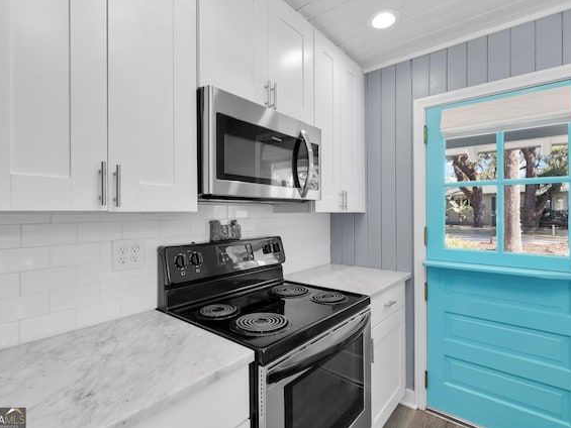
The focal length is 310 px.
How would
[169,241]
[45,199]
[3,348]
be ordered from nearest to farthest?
1. [45,199]
2. [3,348]
3. [169,241]

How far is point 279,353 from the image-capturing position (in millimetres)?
1063

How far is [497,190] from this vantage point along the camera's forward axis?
188cm

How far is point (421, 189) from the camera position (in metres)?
2.12

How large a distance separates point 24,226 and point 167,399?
0.79 meters

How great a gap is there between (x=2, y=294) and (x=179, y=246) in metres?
0.62

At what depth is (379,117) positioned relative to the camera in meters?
2.32

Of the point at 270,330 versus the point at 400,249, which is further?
the point at 400,249

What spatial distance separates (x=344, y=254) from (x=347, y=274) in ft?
1.15

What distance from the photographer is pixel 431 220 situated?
2103 millimetres

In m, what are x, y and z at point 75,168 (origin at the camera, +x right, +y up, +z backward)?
(-0.60, 0.13, -0.90)

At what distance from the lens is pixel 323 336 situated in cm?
127

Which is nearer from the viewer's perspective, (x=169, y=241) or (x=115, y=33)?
(x=115, y=33)

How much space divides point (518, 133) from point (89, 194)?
219 cm

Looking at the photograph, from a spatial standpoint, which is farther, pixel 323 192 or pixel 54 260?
pixel 323 192

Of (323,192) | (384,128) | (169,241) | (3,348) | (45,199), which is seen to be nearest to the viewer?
(45,199)

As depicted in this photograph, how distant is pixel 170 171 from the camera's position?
1.12 meters

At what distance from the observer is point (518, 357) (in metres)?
1.81

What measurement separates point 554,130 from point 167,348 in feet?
7.17

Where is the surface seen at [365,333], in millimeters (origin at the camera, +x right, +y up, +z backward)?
(407, -612, -1594)

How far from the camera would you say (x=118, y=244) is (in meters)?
1.30

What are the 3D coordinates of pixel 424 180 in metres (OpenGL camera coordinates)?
(0.95, 0.23, -2.12)

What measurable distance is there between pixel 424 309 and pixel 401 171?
0.97 metres
